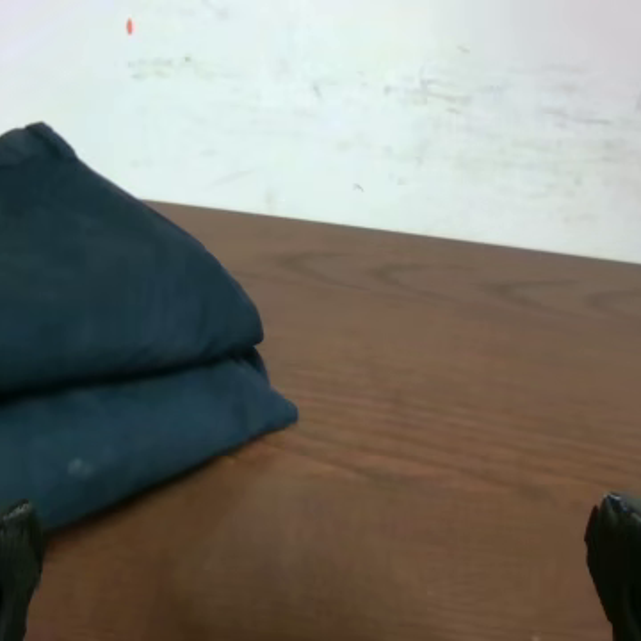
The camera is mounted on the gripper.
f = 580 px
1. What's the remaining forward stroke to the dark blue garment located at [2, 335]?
About 12.5 cm, forward only.
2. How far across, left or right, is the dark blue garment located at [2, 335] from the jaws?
About 12.1 cm to the left.
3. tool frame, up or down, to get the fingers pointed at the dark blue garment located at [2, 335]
Go down.
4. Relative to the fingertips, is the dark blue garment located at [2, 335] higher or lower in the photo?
The dark blue garment located at [2, 335] is higher in the photo.
